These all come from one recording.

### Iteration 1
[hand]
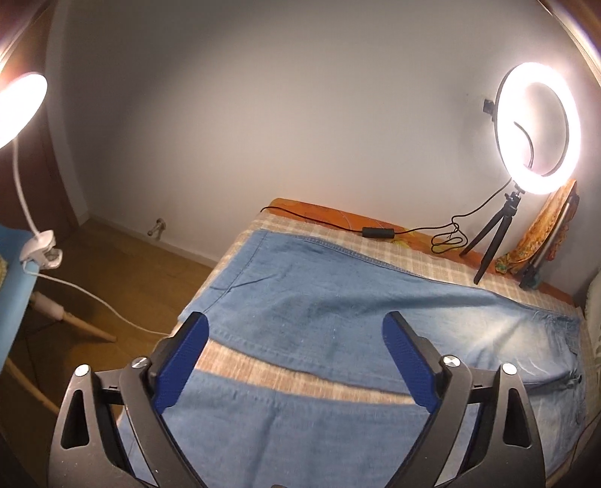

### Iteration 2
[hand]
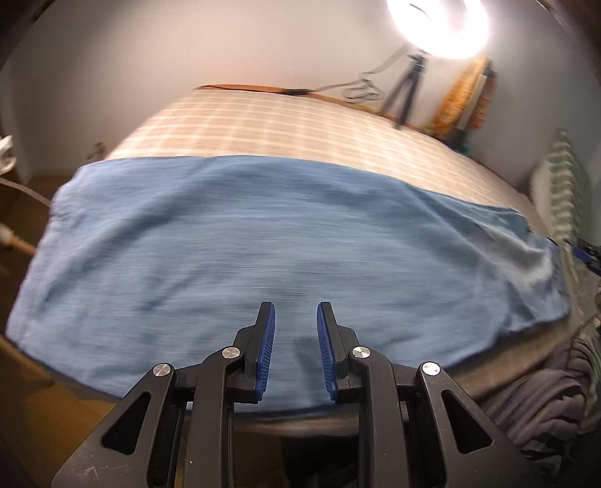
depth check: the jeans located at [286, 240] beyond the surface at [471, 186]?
No.
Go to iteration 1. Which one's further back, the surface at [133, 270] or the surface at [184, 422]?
The surface at [133, 270].
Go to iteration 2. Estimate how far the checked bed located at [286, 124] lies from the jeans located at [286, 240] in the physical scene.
Roughly 0.238 m.
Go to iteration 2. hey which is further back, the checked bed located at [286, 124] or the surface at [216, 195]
The checked bed located at [286, 124].
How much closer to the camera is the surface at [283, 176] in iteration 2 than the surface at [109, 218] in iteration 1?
0.614 m.
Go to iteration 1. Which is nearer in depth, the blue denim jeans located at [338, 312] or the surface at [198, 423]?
The surface at [198, 423].
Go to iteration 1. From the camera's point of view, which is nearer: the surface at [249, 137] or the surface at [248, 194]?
The surface at [249, 137].
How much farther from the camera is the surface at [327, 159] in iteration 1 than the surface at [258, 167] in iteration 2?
0.197 m.
